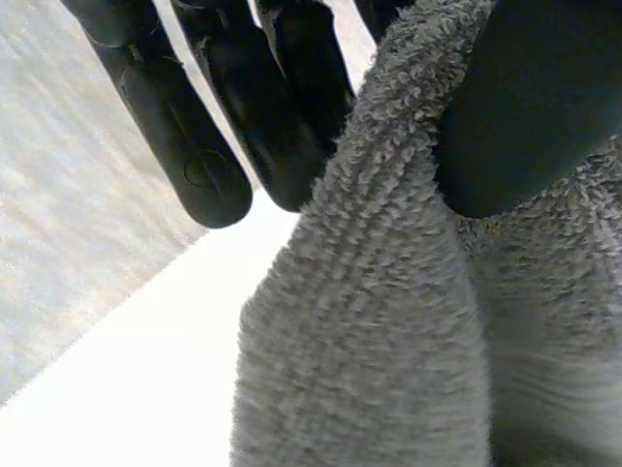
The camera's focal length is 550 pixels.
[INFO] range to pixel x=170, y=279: 60.9 centimeters
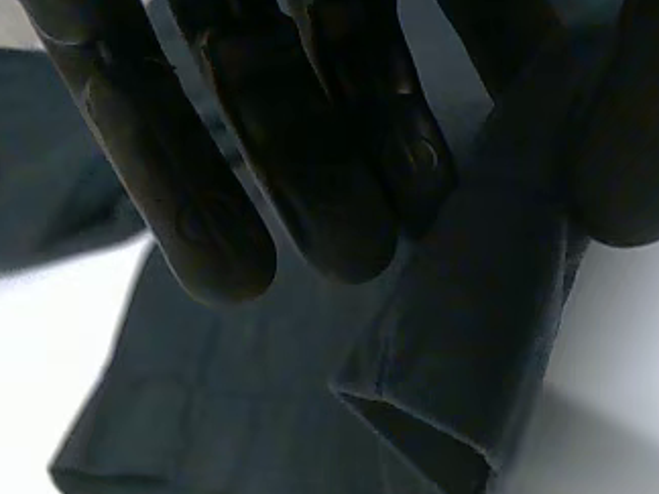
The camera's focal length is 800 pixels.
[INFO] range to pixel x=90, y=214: 44.5 centimeters
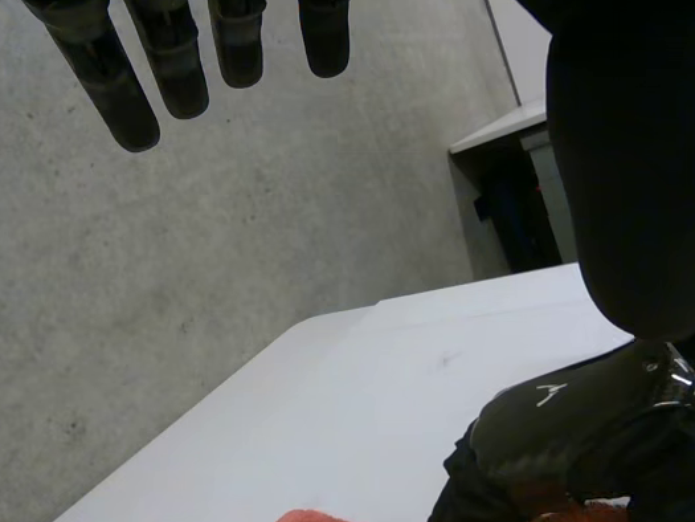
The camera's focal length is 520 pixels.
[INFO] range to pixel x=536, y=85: 226.1 centimeters
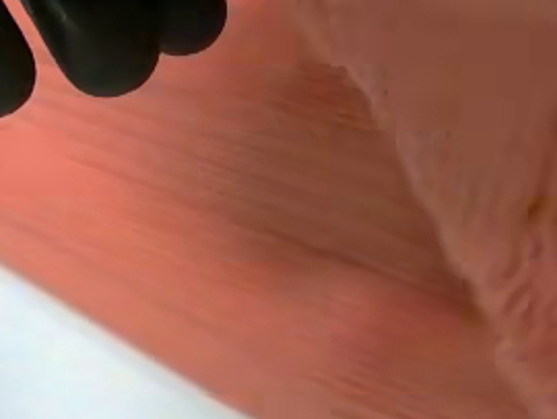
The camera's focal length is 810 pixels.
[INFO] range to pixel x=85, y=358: 25.2 centimeters
